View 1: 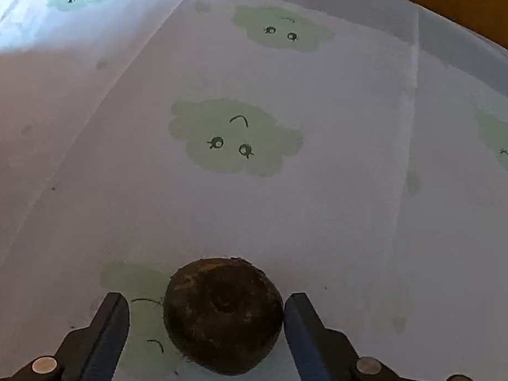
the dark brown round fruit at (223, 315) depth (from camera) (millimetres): 114
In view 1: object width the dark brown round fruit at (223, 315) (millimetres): 46
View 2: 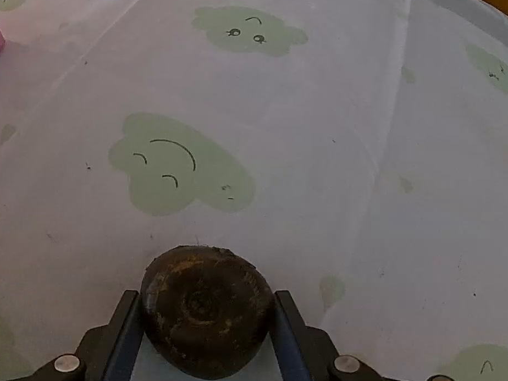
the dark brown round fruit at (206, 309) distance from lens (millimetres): 102
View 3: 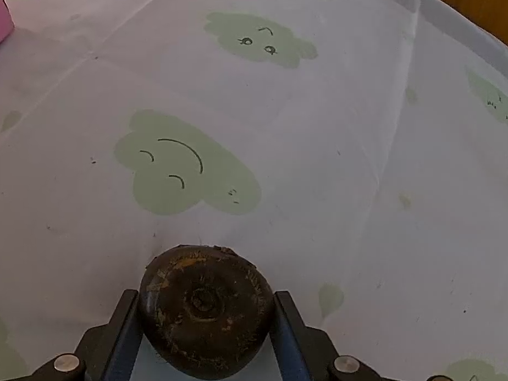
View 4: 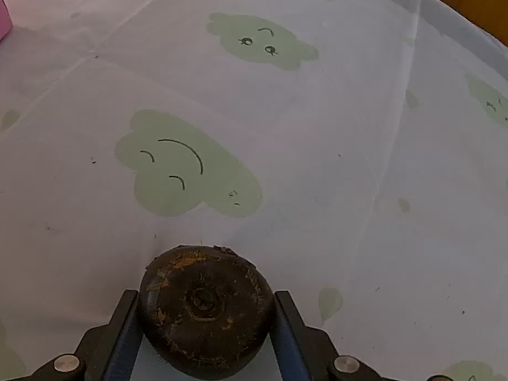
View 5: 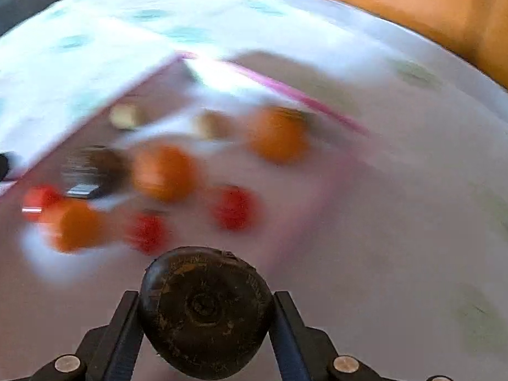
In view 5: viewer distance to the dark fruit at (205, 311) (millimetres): 102
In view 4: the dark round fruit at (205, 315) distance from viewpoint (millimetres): 102
